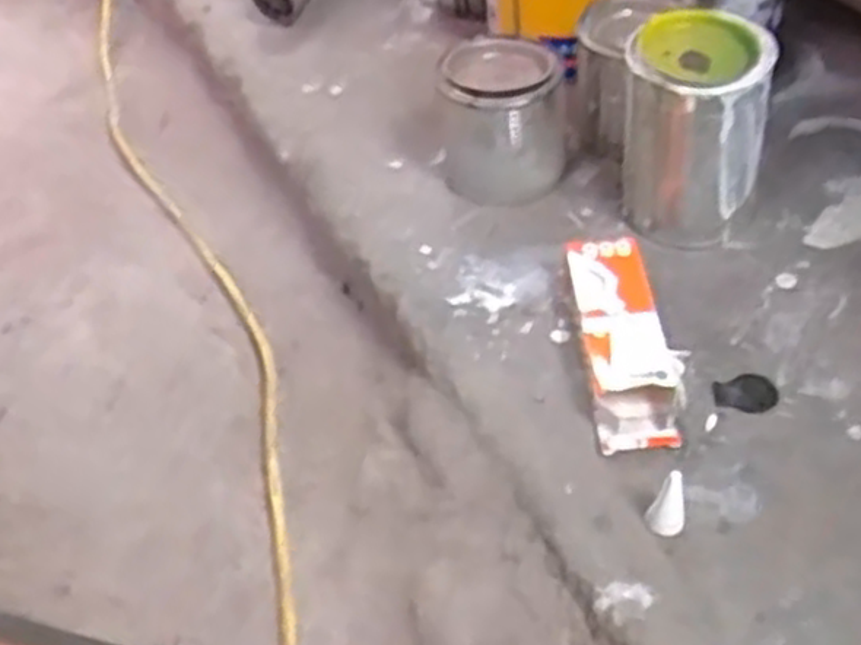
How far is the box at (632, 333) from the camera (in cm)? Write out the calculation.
Opposite edges: (608, 239), (647, 450)
Physical size ≈ 10.7 cm
Size in pixels = √((647 - 608)² + (450 - 239)²) = 215 px
Focal length ≈ 1020 px
Distance = focal length × physical size / size in pixels = 1020 × 10.7 / 215 = 50.8 cm
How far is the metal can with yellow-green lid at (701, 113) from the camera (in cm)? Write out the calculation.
Opposite edges: (710, 8), (668, 245)
Physical size ≈ 12.9 cm
Size in pixels = √((710 - 668)² + (245 - 8)²) = 241 px
Distance = focal length × physical size / size in pixels = 1020 × 12.9 / 241 = 54.6 cm
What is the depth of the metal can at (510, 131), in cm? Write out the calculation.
Opposite edges: (502, 37), (502, 206)
Physical size ≈ 9.9 cm
Size in pixels = 206 - 37 = 169 px
Distance = focal length × physical size / size in pixels = 1020 × 9.9 / 169 = 59.8 cm
